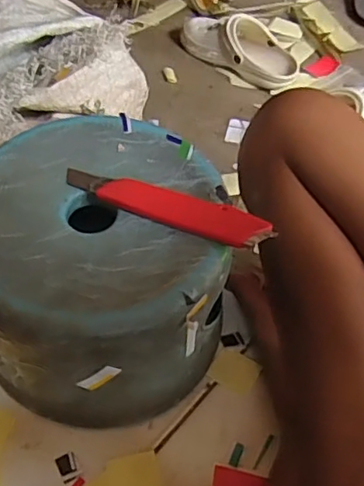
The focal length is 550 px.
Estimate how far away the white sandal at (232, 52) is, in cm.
102.4
